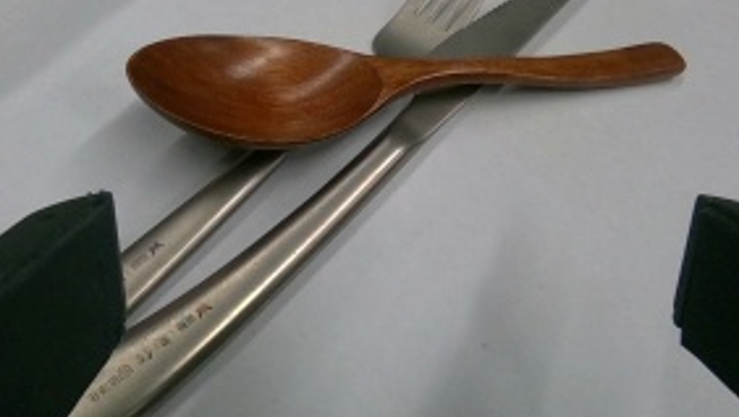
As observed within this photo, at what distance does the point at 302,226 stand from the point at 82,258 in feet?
0.24

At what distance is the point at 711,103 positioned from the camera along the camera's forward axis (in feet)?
0.65

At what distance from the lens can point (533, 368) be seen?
133 mm

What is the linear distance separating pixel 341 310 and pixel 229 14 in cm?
11.2

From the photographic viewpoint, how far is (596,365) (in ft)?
0.44

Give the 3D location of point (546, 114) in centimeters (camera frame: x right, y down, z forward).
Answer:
(5.6, -3.0, 18.2)

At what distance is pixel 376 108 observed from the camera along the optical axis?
0.489ft

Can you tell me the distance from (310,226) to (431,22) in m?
0.10

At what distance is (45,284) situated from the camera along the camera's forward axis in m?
0.07

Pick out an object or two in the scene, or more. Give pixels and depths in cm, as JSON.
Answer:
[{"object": "metal knife", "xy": [344, 203], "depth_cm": 14.7}, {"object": "wooden spoon", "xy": [318, 87], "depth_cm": 14.6}, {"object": "metal fork", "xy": [423, 6], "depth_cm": 20.6}]

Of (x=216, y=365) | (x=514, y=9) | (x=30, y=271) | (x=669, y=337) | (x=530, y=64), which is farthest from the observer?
(x=514, y=9)

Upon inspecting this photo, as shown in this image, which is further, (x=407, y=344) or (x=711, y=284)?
(x=407, y=344)

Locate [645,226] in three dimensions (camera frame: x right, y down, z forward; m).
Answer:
(0.077, 0.005, 0.161)

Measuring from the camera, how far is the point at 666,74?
0.662ft

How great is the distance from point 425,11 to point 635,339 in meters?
0.13

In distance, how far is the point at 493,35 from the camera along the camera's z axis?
189 millimetres

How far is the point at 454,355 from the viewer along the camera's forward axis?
131 mm

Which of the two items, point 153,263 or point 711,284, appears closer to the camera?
point 711,284
